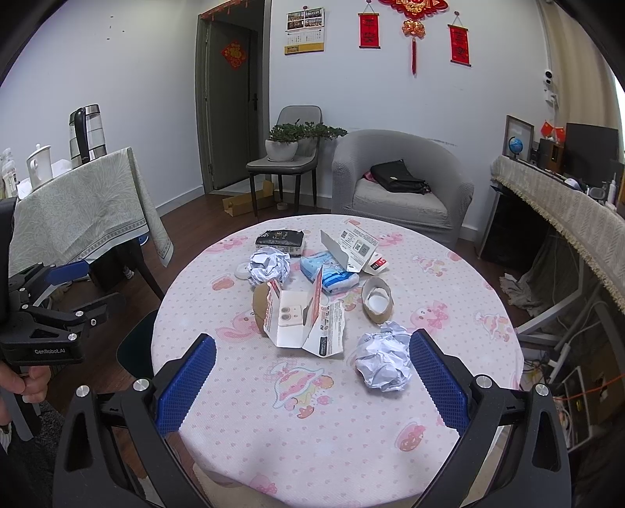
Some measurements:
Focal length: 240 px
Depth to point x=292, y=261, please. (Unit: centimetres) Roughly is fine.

The depth is 36 centimetres.

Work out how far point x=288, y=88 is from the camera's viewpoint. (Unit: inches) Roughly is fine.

Roughly 58 inches.

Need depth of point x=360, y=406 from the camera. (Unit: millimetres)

Its depth is about 179 millimetres.

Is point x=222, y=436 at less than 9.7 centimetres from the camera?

No.

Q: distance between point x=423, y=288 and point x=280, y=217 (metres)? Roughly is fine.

About 1.56 metres.

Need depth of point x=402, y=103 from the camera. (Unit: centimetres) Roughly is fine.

Its depth is about 125 centimetres.

